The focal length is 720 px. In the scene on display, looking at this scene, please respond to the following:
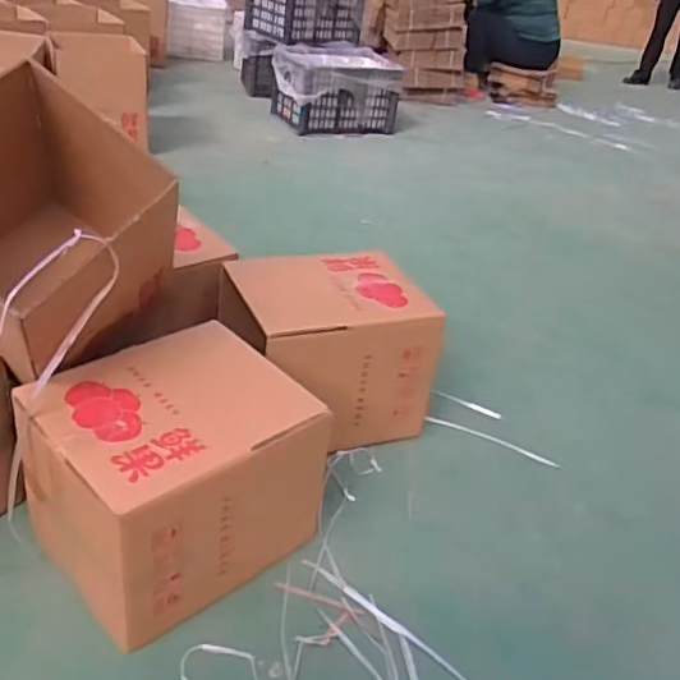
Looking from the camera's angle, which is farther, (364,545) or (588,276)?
(588,276)

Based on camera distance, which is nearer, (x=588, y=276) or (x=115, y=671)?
(x=115, y=671)

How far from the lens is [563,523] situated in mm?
1346

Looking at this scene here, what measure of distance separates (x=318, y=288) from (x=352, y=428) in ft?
0.928

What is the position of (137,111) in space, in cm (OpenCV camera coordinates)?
(-74.4, -83.8, 264.9)

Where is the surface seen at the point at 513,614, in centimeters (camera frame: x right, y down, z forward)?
(28.8, 45.5, 119.8)

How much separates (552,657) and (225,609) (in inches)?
20.37

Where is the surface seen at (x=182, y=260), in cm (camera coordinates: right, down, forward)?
(-31.7, -16.1, 144.9)

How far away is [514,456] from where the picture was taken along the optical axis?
148.8cm

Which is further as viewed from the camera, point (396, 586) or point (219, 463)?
point (396, 586)

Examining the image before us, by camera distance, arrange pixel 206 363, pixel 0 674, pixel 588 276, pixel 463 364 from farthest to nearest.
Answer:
pixel 588 276
pixel 463 364
pixel 206 363
pixel 0 674

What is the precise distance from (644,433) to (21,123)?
4.781 feet

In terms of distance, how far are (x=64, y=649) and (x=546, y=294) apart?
162.5cm

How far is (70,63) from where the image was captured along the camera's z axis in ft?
8.512

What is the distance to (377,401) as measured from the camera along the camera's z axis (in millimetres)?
1393

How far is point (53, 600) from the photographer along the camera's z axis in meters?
1.035

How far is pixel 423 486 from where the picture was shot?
1.391 m

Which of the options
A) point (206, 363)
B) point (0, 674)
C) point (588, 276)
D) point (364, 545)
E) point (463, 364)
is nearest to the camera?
point (0, 674)

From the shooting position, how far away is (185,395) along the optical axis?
3.477 ft

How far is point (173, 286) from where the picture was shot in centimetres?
141.1

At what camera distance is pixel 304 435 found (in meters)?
1.057

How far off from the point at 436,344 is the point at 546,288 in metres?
0.964

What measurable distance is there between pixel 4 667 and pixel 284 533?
42.1 cm
